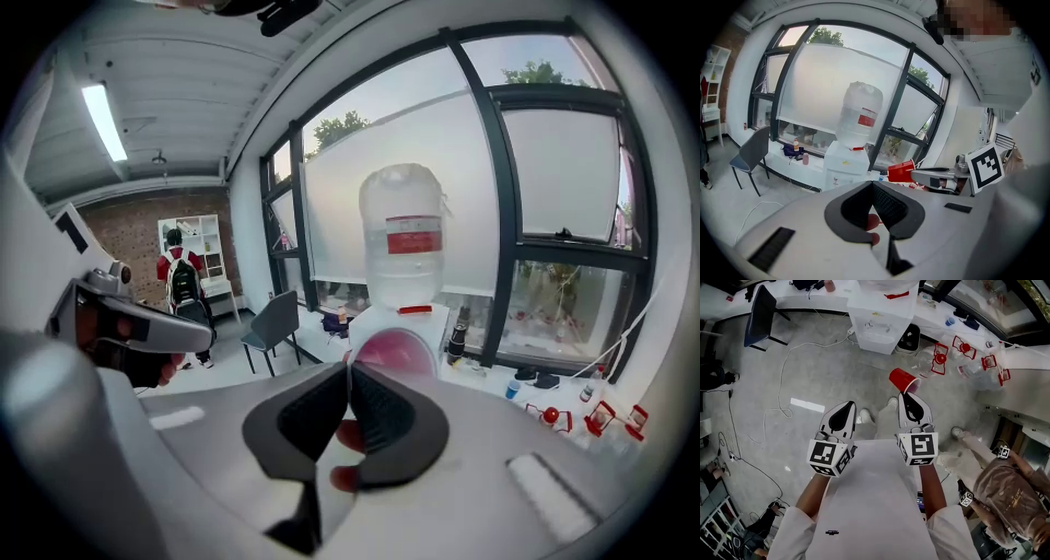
**From this vantage point, how far off is the spot at column 292, row 296? Use cm. Roughly is fine.**
119 cm

**The spot at column 263, row 140 is how far from the camera? Use cm. Roughly is fine.**
160 cm

**Guess how far the spot at column 484, row 250 is from the lens. Use cm. Roughly is fine.**
73 cm

**Which one's further back, the spot at column 266, row 337 or the spot at column 372, row 349?**
the spot at column 266, row 337

**For this image, determine the depth of the spot at column 214, row 262. Use cm. Roughly is fine.**
236 cm

**what is distance of the spot at column 255, row 276 to the camera
Use cm. Roughly is fine.**
218 cm

**What distance is there between the spot at column 372, row 349 and the spot at column 214, row 262? Use cm. Roughly is fine.**
327 cm

